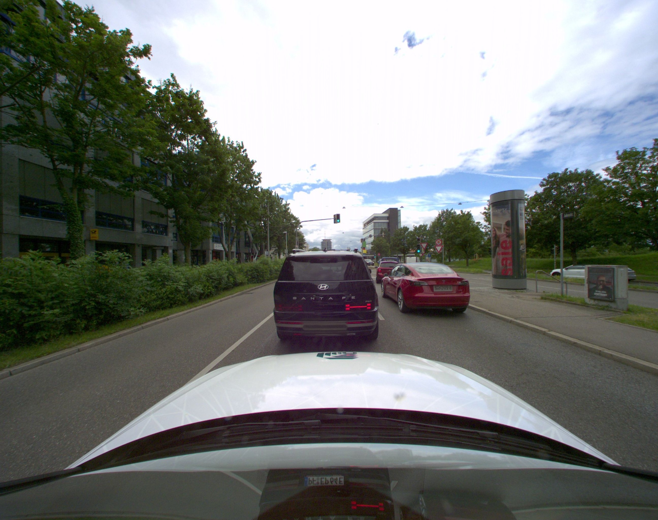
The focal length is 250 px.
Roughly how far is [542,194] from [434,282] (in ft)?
123

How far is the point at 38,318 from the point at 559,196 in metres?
42.9

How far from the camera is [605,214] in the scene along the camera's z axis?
74.5 feet

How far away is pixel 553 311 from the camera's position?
6.52 meters

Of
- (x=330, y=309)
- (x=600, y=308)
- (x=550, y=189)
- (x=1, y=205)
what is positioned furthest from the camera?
(x=550, y=189)

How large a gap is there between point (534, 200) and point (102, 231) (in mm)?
47008

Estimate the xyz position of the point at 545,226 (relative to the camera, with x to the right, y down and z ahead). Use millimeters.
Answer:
(28490, -4227, 33059)

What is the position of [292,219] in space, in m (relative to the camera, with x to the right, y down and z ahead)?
(-9.34, -8.80, 56.32)

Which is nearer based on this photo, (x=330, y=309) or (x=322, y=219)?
(x=330, y=309)

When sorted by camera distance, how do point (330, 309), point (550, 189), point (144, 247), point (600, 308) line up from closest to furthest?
point (330, 309) → point (600, 308) → point (144, 247) → point (550, 189)

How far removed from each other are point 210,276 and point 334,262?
352 inches

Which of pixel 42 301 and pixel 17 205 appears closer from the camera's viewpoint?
pixel 42 301

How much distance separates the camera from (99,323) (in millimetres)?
5890

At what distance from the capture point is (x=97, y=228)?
52.7 ft

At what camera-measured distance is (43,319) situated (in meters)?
4.58

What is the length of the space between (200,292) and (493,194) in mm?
14493

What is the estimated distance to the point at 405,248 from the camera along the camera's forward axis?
2530 inches

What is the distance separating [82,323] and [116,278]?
4.06 ft

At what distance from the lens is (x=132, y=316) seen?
6.08 metres

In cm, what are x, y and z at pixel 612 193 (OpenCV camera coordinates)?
(2421, -555, 2134)

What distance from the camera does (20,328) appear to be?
445cm

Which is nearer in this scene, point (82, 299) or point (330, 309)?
point (330, 309)

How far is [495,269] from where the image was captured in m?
12.6
